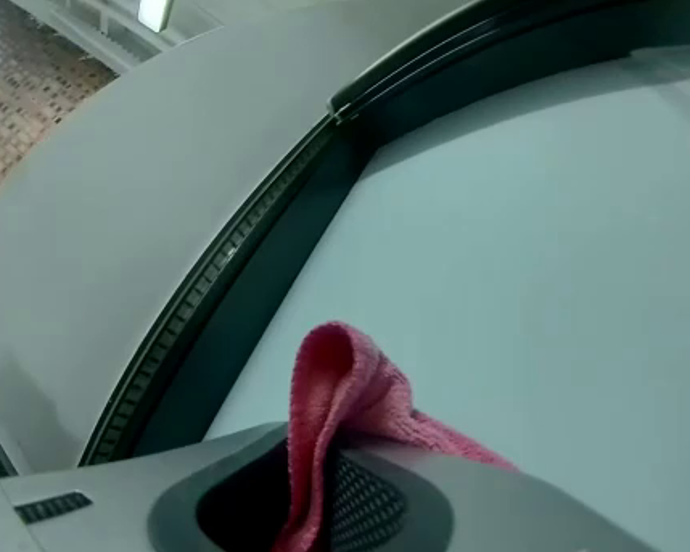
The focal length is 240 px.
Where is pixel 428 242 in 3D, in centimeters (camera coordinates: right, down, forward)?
(5.9, -2.4, 17.2)

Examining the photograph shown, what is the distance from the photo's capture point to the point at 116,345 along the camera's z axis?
199mm

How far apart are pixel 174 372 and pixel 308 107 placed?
1.672 ft

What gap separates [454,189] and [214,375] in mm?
270

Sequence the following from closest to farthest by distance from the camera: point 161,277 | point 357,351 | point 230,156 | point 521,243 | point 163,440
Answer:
point 357,351 → point 521,243 → point 163,440 → point 161,277 → point 230,156

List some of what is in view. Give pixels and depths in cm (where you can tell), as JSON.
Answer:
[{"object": "pink cloth", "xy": [330, 427], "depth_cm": 7.9}, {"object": "glass", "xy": [603, 253]}]

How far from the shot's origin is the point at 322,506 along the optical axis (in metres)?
0.07

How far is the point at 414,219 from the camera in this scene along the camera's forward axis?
0.661ft

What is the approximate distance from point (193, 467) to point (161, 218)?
1.008 feet

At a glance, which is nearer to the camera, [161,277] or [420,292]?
[420,292]

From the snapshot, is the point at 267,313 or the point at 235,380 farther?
the point at 267,313

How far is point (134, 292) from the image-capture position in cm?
22.2

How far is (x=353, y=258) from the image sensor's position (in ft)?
0.74

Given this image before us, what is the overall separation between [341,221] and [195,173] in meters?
0.21

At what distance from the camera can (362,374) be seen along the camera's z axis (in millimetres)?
83

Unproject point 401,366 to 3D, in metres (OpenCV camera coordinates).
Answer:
(0.030, 0.046, 0.121)

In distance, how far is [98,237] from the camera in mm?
201

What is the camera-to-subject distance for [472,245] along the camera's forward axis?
144 millimetres
